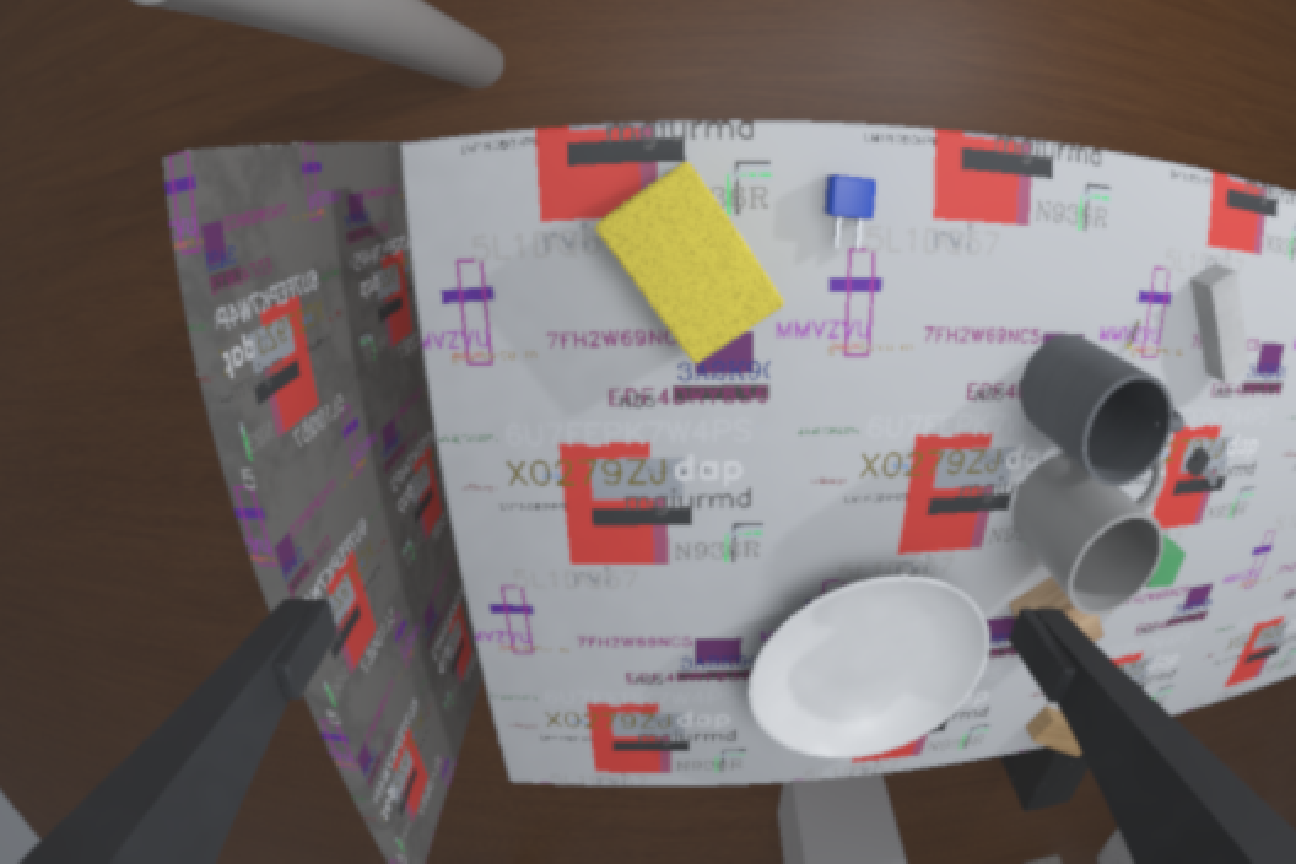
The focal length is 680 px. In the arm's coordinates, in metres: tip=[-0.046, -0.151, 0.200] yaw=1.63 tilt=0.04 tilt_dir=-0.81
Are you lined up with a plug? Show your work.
Plug: at (850, 202)
Going straight down, the gripper lands at: (670, 273)
Error right in the picture ≈ 0.101 m
Error up in the picture ≈ 0.044 m
Picture right, in the arm's axes = (cos(yaw), sin(yaw)) = (cos(1.63), sin(1.63)) = (-0.059, 0.998)
Picture up, in the arm's axes = (-sin(yaw), cos(yaw)) = (-0.998, -0.059)
Move = error right × picture right + error up × picture up = 0.101 × (-0.059, 0.998) + 0.044 × (-0.998, -0.059) = (-0.050, 0.098) m
New position = tip + move = (-0.046, -0.151) + (-0.050, 0.098) = (-0.096, -0.053) m
Distance to move = √((-0.050)² + 0.098²) = 0.110 m
Lined up (within 0.02 m)? 0.110 ≥ 0.02, so no
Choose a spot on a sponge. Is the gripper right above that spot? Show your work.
Sponge: at (690, 261)
Going straight down, the gripper lands at: (670, 273)
Error right in the picture ≈ 0.011 m
Error up in the picture ≈ 0.007 m
Picture right, in the arm's axes = (cos(yaw), sin(yaw)) = (cos(1.63), sin(1.63)) = (-0.059, 0.998)
Picture up, in the arm's axes = (-sin(yaw), cos(yaw)) = (-0.998, -0.059)
Move = error right × picture right + error up × picture up = 0.011 × (-0.059, 0.998) + 0.007 × (-0.998, -0.059) = (-0.008, 0.011) m
New position = tip + move = (-0.046, -0.151) + (-0.008, 0.011) = (-0.054, -0.140) m
Distance to move = √((-0.008)² + 0.011²) = 0.014 m
Lined up (within 0.02 m)? 0.014 < 0.02, so yes
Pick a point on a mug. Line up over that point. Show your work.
Mug: at (1073, 396)
Going straight down, the gripper lands at: (670, 273)
Error right in the picture ≈ 0.243 m
Error up in the picture ≈ -0.048 m
Picture right, in the arm's axes = (cos(yaw), sin(yaw)) = (cos(1.63), sin(1.63)) = (-0.059, 0.998)
Picture up, in the arm's axes = (-sin(yaw), cos(yaw)) = (-0.998, -0.059)
Move = error right × picture right + error up × picture up = 0.243 × (-0.059, 0.998) + (-0.048) × (-0.998, -0.059) = (0.034, 0.245) m
New position = tip + move = (-0.046, -0.151) + (0.034, 0.245) = (-0.012, 0.094) m
Distance to move = √(0.034² + 0.245²) = 0.247 m
Lined up before the move (within 0.02 m)? 0.247 ≥ 0.02, so no
